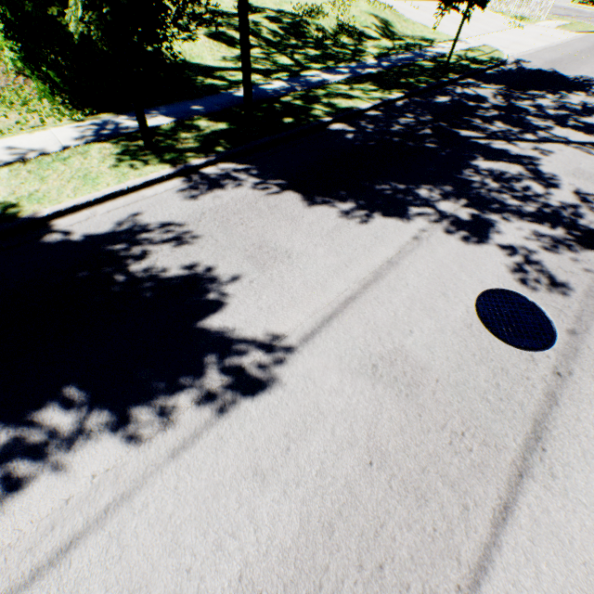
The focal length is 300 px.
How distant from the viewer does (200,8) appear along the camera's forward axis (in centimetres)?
1342

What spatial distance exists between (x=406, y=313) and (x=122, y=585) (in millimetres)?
4192

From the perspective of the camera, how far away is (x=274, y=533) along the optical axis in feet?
8.91

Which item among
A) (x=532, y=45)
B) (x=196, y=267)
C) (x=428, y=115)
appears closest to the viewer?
(x=196, y=267)

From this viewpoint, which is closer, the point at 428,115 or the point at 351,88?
the point at 428,115

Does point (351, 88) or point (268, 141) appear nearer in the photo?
point (268, 141)

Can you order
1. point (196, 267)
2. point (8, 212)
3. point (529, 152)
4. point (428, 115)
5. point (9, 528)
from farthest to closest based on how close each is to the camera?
point (428, 115) → point (529, 152) → point (8, 212) → point (196, 267) → point (9, 528)

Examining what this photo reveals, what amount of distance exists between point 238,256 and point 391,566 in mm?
4191

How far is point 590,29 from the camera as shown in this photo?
21.2 metres

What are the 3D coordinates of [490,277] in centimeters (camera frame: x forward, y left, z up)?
(496, -323, 33)

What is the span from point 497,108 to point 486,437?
11443 mm

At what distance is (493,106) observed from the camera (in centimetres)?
1019

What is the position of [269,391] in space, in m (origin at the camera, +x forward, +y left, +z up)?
(3.53, 0.33, -1.12)

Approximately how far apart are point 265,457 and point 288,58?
14231 mm

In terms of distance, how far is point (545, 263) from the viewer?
528 centimetres

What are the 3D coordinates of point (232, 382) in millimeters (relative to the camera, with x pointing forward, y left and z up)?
(3561, 773, -1029)

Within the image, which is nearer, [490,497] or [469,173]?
[490,497]

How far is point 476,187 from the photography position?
6.76 meters

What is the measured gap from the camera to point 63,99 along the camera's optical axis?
8086mm

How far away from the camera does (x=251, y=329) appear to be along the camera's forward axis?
159 inches

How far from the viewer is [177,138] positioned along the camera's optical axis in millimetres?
7016

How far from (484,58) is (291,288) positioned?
54.9 feet

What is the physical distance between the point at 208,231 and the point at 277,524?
431cm
